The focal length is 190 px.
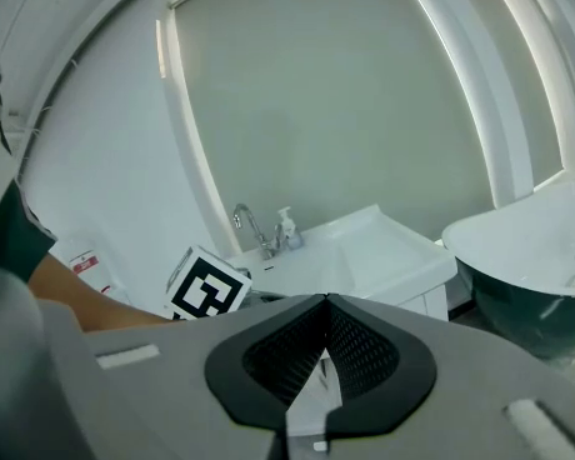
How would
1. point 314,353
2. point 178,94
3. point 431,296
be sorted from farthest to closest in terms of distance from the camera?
point 178,94 → point 431,296 → point 314,353

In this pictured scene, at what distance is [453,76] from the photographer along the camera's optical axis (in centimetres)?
58.5

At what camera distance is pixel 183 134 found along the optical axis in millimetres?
876

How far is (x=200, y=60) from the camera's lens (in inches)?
32.47

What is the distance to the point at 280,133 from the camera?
2.851 ft

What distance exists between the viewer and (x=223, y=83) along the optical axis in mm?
844

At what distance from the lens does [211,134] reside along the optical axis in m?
0.933

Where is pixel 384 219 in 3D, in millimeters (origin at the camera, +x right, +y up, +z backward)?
(370, 35, -662)

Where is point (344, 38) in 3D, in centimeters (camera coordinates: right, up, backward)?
(24.3, 99.5, -65.7)

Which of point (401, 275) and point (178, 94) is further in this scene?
point (178, 94)

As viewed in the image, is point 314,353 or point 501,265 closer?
point 314,353

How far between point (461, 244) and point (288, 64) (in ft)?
3.942

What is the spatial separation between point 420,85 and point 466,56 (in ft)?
1.143

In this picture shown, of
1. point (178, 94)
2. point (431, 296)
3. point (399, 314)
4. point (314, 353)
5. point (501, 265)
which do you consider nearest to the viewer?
point (399, 314)

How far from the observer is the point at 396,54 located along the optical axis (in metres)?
0.627

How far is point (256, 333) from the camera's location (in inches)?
3.02

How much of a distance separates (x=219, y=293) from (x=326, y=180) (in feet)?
2.665

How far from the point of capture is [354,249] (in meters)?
0.599

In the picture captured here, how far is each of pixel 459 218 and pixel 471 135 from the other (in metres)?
0.502

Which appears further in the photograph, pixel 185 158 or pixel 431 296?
pixel 185 158

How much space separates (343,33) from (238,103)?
681 mm

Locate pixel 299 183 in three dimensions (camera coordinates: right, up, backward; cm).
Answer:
(5.5, 23.3, -92.2)

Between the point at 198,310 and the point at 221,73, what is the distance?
115.5cm
